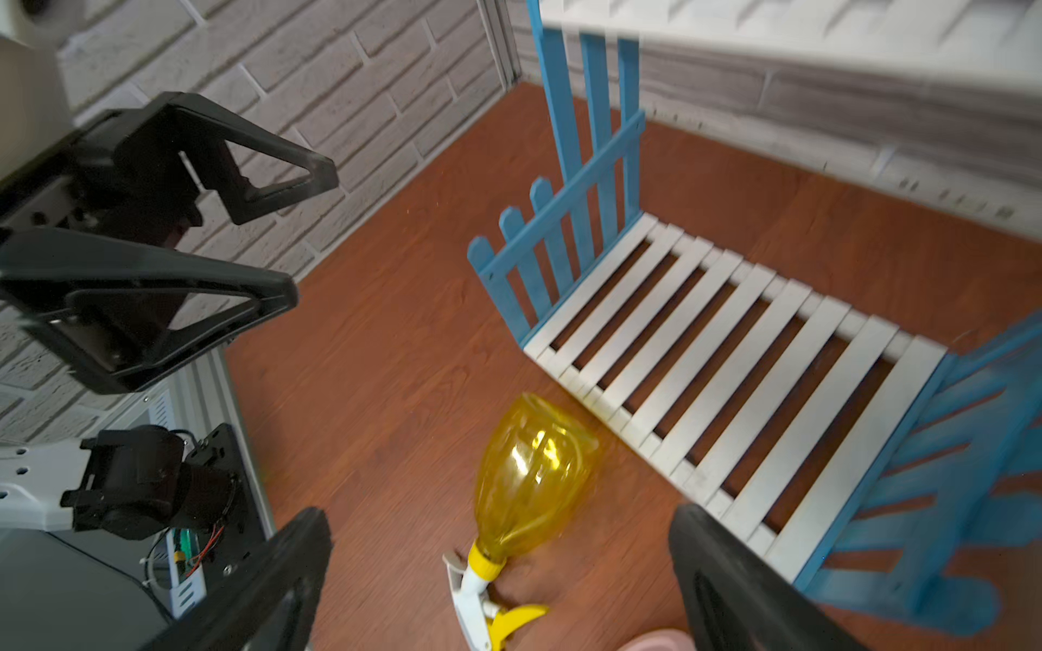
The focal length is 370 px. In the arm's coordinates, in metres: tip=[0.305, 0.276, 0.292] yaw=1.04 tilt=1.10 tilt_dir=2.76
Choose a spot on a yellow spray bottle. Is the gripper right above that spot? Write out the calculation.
Yellow spray bottle: pixel (540, 459)
Going straight down, the gripper lands at: (595, 577)
Offset right in the image ≈ -0.027 m
Offset up in the image ≈ 0.071 m
Image right, in the arm's axes = (cos(yaw), sin(yaw)) = (cos(1.04), sin(1.04)) = (0.506, 0.862)
Image up, in the arm's axes = (-sin(yaw), cos(yaw)) = (-0.862, 0.506)
Move = offset right × image right + offset up × image up = -0.027 × (0.506, 0.862) + 0.071 × (-0.862, 0.506) = (-0.075, 0.013) m
Target = tip + move = (0.305, 0.276) + (-0.075, 0.013) = (0.230, 0.289) m
Length of the move = √((-0.075)² + 0.013²) = 0.076 m
Lined up (within 0.02 m)? 0.076 ≥ 0.02, so no
